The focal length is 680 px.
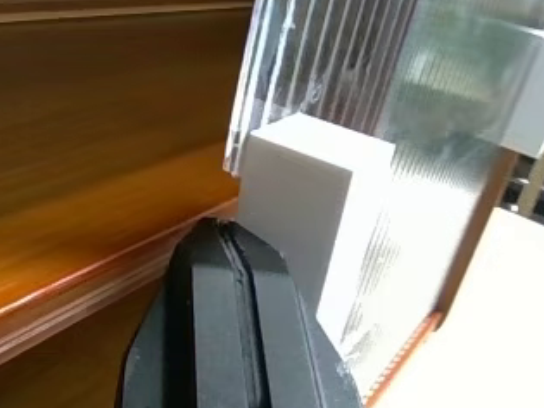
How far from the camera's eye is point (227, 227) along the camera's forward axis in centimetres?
10.6

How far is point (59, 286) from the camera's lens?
0.434 ft

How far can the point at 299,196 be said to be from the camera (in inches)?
4.20

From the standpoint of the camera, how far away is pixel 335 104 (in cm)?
12.9

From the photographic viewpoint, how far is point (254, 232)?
0.11 meters

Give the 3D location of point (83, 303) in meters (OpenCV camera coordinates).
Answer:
(-0.039, 0.021, 0.138)

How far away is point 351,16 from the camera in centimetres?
12.0

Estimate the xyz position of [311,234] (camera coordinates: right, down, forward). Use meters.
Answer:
(0.006, 0.005, 0.106)

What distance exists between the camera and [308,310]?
85mm

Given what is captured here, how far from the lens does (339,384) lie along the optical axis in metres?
0.08

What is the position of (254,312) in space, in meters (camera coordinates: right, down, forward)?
(-0.002, 0.013, 0.082)

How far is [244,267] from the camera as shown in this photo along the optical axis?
0.09 m
